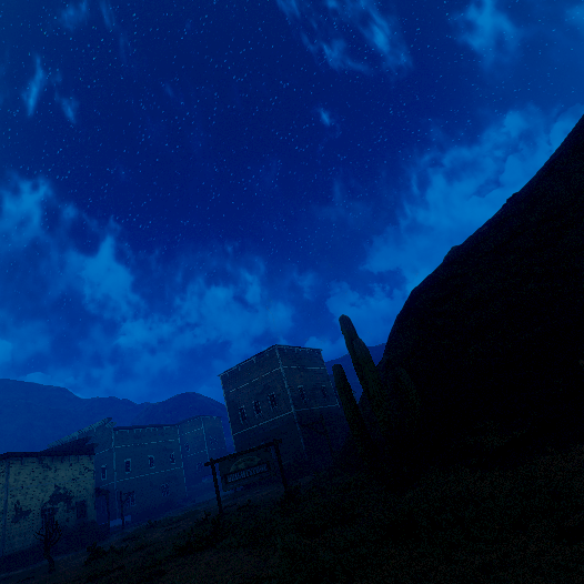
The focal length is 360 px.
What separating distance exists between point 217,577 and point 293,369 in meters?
29.2

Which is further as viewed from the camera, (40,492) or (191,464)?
(191,464)

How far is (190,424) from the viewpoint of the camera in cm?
6928

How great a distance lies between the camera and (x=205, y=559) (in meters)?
7.36

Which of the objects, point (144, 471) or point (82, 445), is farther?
point (144, 471)

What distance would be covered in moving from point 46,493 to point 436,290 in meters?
33.4

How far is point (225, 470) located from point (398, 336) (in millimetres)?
9379

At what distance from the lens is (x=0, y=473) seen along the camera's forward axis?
25335 mm

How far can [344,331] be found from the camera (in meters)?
9.35

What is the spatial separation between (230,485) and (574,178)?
16.8 metres

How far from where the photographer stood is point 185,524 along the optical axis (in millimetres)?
17219

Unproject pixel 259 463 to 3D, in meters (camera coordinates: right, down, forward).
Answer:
(-1.43, 7.31, 15.28)

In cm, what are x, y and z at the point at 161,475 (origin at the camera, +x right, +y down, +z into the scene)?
(-1859, 2610, 5035)

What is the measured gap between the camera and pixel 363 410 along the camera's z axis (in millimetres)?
15668

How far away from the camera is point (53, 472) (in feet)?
96.5

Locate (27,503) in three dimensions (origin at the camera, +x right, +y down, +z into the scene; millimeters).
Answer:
(-19821, 15835, 26136)

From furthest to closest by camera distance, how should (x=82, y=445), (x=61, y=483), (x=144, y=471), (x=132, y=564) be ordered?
1. (x=144, y=471)
2. (x=82, y=445)
3. (x=61, y=483)
4. (x=132, y=564)

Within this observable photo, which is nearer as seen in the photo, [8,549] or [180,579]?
[180,579]

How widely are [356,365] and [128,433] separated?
49515 mm

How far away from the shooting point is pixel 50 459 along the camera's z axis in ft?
96.7

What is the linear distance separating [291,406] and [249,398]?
16.8 ft

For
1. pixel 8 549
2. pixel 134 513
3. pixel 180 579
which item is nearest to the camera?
pixel 180 579

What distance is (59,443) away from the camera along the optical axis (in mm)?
50409
